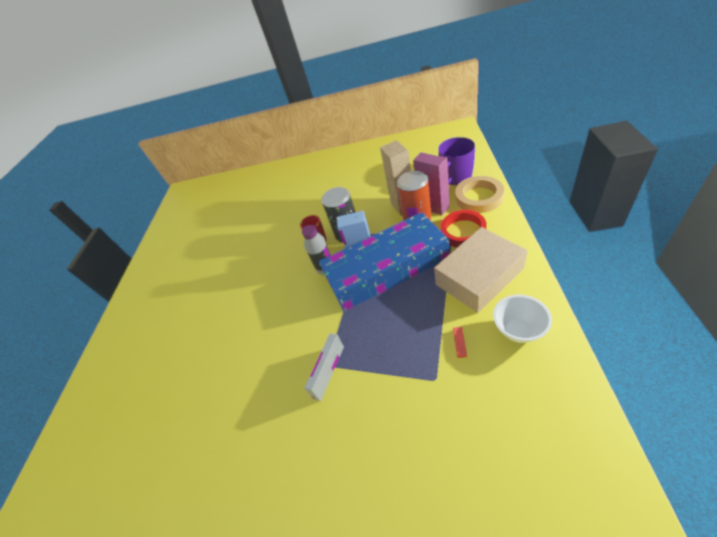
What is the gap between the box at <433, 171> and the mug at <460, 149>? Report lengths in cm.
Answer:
3.5 cm
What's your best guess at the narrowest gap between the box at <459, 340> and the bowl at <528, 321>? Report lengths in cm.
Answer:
5.9 cm
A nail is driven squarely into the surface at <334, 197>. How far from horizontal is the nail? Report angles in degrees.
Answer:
90 degrees
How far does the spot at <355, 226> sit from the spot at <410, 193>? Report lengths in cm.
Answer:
13.7 cm
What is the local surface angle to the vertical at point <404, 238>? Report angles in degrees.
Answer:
90 degrees
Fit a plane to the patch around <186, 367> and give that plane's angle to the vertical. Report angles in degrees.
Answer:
90 degrees
